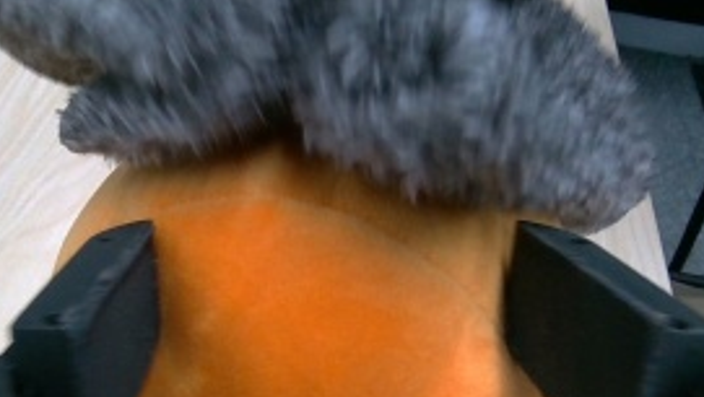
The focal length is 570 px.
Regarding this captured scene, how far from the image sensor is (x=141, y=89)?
9.4 cm

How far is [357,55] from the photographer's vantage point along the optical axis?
0.084 metres

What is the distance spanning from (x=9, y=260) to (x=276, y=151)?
0.549 feet

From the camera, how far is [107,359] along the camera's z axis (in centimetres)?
6.5

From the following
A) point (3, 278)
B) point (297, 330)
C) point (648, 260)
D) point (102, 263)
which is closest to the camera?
point (102, 263)

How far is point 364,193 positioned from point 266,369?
35 mm

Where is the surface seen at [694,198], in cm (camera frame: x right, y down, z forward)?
(64.1, 0.2, 114.7)

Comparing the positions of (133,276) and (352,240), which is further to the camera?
(352,240)

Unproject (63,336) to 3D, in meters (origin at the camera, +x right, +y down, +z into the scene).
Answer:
(-0.031, 0.015, 0.056)

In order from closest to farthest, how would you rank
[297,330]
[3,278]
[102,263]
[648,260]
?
[102,263] < [297,330] < [3,278] < [648,260]

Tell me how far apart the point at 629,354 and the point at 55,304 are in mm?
68

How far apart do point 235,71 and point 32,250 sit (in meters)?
0.170

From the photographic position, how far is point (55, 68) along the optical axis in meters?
0.099

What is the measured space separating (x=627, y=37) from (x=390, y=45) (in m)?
1.475

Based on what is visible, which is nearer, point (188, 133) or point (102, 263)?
point (102, 263)

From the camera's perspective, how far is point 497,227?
0.096 m

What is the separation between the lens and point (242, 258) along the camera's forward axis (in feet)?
0.293

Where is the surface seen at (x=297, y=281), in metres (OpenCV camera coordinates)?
(-0.009, 0.014, 0.095)

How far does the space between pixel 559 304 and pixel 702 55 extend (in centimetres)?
151.8

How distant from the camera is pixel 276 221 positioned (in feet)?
0.317

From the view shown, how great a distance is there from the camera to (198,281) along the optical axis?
0.084 m

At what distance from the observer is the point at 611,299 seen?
7.5cm

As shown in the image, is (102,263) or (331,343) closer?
(102,263)
